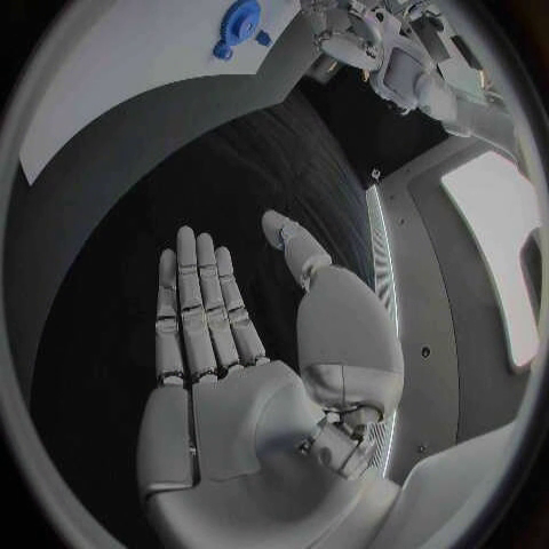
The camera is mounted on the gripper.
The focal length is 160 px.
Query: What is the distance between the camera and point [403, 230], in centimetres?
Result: 192.2
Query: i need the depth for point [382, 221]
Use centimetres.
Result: 229.2
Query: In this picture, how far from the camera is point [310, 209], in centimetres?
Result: 103.4
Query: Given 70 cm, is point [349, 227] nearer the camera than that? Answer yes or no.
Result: No.
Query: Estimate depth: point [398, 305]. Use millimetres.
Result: 1470
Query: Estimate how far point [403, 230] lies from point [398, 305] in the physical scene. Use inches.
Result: 45.5
